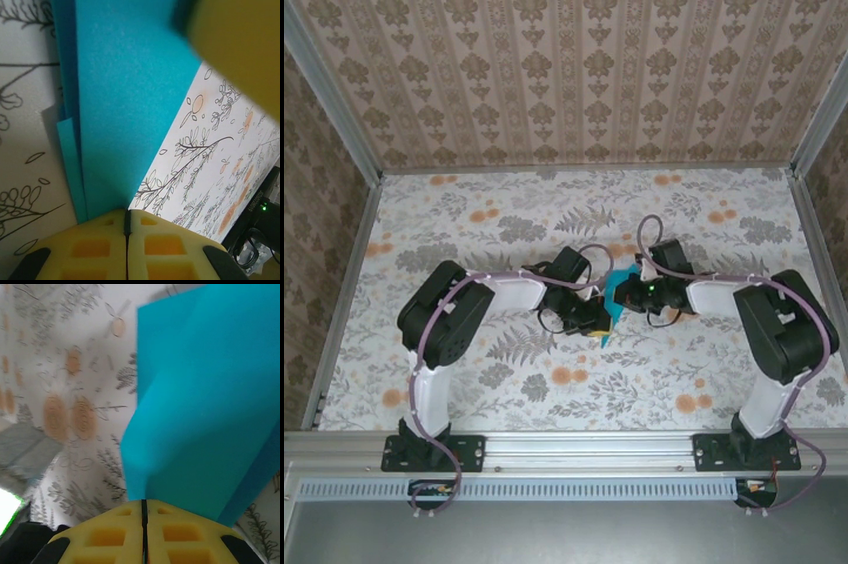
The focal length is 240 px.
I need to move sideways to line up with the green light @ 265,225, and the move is 20.4cm right.
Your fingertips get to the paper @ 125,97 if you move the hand 0.1cm left, 5.4cm up and 1.0cm back.
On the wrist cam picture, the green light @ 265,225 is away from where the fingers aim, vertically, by 19.2cm down.
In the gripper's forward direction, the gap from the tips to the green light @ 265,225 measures 17.7cm.
